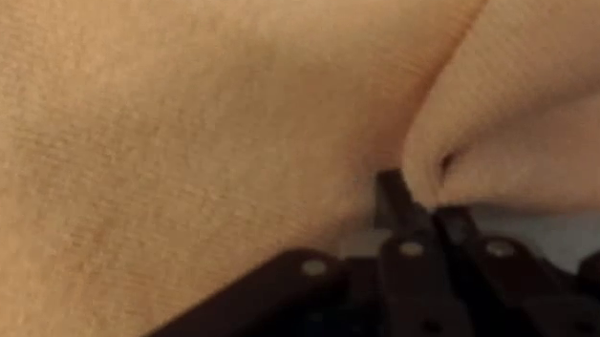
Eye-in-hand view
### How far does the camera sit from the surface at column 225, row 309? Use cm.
11.0 centimetres

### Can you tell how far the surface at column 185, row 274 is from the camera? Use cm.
16.2 centimetres

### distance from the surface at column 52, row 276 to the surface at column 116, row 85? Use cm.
4.5 centimetres

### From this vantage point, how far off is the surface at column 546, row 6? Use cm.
15.3 centimetres

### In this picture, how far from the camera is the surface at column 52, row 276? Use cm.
15.6 centimetres

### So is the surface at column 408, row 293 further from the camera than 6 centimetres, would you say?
Yes

